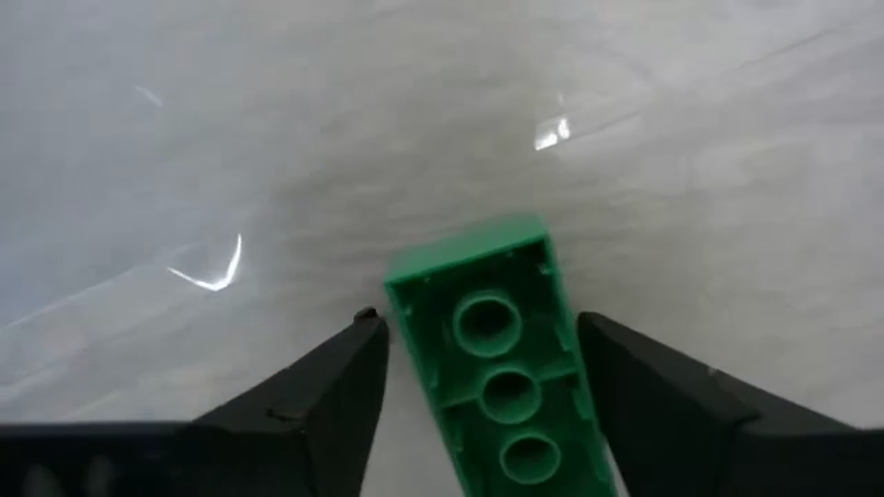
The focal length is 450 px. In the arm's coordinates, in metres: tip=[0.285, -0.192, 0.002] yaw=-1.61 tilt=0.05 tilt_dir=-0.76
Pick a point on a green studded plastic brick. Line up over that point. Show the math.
Green studded plastic brick: pixel (474, 285)
Going straight down, the gripper lands at: (487, 330)
Error right in the picture ≈ -0.005 m
Error up in the picture ≈ 0.018 m
Picture right, in the arm's axes = (cos(yaw), sin(yaw)) = (cos(-1.61), sin(-1.61)) = (-0.039, -0.999)
Picture up, in the arm's axes = (-sin(yaw), cos(yaw)) = (0.999, -0.039)
Move = error right * picture right + error up * picture up = -0.005 * (-0.039, -0.999) + 0.018 * (0.999, -0.039) = (0.018, 0.004) m
Goal = tip + move = (0.285, -0.192) + (0.018, 0.004) = (0.303, -0.188) m
Length of the move = sqrt(0.018^2 + 0.004^2) = 0.018 m
Lined up before the move (within 0.02 m)? 0.018 < 0.02, so yes
